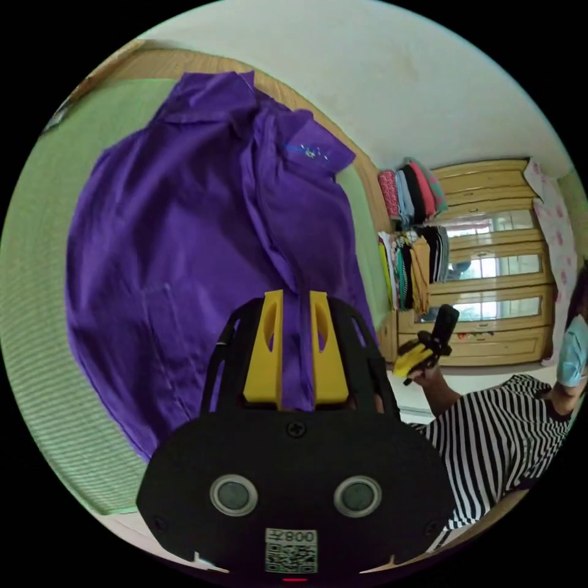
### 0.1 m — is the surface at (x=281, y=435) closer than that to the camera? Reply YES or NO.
YES.

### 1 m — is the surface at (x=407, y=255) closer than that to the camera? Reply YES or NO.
YES.

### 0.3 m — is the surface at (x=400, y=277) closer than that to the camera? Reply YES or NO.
NO.

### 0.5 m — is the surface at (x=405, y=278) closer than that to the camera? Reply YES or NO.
NO.

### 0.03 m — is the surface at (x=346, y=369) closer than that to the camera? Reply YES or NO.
NO.

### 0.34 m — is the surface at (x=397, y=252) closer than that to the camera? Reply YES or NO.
NO.

